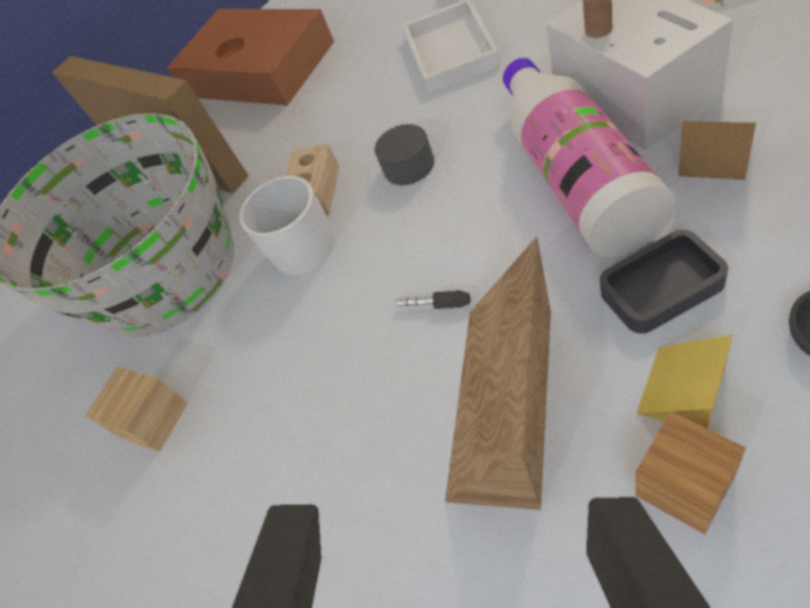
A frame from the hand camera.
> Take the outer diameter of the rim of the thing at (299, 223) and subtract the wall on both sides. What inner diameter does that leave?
58 millimeters
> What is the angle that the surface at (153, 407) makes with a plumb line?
0°
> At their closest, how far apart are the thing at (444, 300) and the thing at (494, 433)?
5 millimeters
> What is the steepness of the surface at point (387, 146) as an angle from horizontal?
0°
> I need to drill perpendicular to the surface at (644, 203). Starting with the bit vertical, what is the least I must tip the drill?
90°
